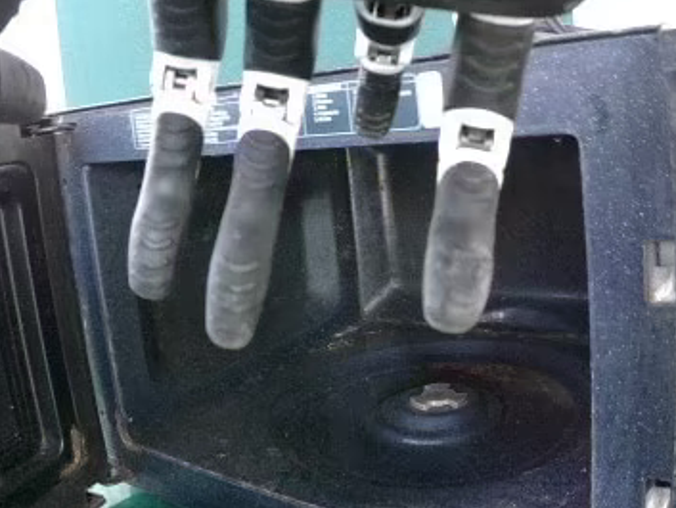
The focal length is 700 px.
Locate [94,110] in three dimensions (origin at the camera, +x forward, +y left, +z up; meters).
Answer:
(0.381, 0.140, 0.080)

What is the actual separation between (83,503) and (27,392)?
83 millimetres

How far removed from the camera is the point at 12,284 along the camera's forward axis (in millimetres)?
389

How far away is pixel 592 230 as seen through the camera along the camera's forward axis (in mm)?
241

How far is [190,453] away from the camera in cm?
43.4

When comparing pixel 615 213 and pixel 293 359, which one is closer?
pixel 615 213

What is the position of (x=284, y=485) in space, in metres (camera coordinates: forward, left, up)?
(0.394, 0.030, -0.134)

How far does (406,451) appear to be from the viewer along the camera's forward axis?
16.83 inches

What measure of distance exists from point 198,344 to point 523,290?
0.938 feet

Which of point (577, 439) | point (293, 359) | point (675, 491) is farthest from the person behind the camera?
point (293, 359)

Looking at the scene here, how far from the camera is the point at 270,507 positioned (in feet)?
1.272

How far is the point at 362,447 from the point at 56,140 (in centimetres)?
26.8

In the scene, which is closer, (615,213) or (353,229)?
(615,213)

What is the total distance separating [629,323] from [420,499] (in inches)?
7.08

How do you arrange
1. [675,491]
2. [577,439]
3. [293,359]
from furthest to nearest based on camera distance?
[293,359]
[577,439]
[675,491]

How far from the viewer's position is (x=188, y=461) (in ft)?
1.402

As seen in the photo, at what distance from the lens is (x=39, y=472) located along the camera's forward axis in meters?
0.397

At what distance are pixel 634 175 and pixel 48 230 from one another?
12.96 inches

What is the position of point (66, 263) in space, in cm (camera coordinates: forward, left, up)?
(41.5, 16.7, -0.9)

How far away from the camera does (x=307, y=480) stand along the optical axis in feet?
1.315

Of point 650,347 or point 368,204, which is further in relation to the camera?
point 368,204

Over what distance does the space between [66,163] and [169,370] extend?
0.158 metres

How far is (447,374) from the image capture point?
545 millimetres
